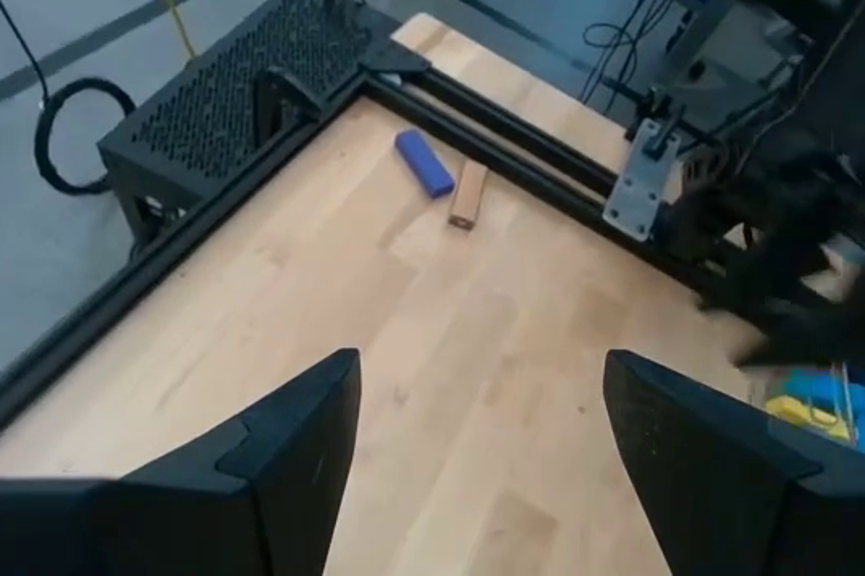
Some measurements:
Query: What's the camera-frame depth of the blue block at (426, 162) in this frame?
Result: about 514 millimetres
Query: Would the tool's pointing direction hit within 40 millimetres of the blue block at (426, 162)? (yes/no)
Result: yes
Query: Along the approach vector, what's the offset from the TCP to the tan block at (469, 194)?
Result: about 414 millimetres
